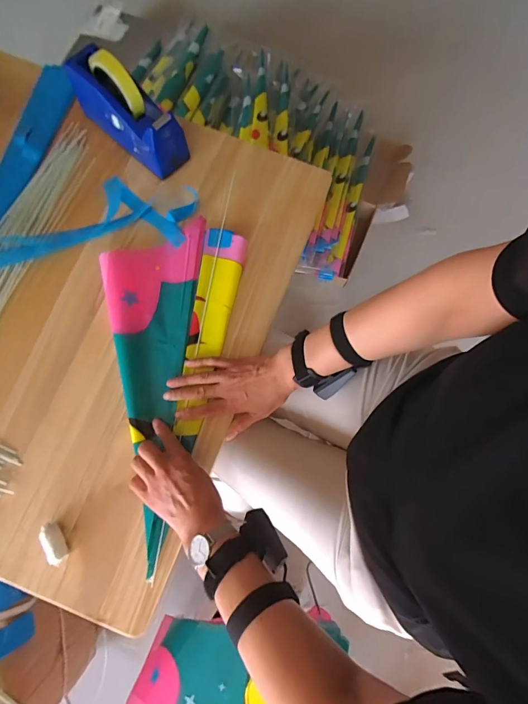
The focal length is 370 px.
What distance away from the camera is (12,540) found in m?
0.501

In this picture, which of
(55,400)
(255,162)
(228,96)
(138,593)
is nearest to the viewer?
(138,593)

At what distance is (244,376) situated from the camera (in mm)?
528

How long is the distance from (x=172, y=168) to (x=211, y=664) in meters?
0.907

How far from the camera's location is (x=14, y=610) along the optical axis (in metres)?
0.665

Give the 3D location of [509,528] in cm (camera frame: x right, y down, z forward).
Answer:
(13.8, 9.9, 20.5)

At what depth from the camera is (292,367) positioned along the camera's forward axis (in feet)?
1.628

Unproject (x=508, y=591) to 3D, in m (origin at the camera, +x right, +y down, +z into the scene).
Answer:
(0.133, 0.130, 0.199)

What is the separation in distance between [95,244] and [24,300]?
14.0cm

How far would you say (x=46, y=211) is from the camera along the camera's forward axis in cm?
62.8

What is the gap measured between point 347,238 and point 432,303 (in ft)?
2.560

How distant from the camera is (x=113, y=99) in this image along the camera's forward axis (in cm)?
56.9

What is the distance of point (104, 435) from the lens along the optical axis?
54.6 cm

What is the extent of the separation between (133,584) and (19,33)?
81.38 inches

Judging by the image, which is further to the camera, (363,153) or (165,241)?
(363,153)

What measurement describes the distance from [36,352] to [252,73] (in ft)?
3.545

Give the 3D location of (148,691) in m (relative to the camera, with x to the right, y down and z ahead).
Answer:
(-0.213, 0.627, 0.674)

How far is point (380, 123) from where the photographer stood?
128.3 centimetres

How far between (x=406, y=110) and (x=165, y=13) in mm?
934

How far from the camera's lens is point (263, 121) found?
41.69 inches

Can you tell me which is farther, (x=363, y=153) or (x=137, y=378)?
(x=363, y=153)

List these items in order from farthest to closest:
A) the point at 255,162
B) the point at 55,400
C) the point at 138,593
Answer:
1. the point at 255,162
2. the point at 55,400
3. the point at 138,593

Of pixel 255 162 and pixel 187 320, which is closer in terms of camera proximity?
pixel 187 320
